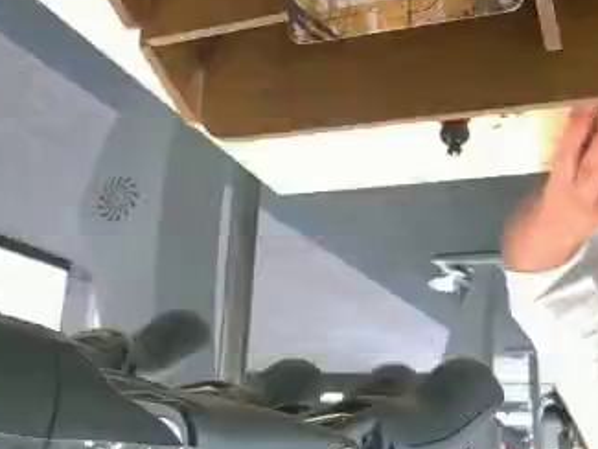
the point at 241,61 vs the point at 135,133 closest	The point at 241,61
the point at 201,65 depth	226 mm
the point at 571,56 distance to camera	185 mm
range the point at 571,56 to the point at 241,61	89 mm
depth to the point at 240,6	194 mm
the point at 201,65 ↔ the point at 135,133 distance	1367 mm
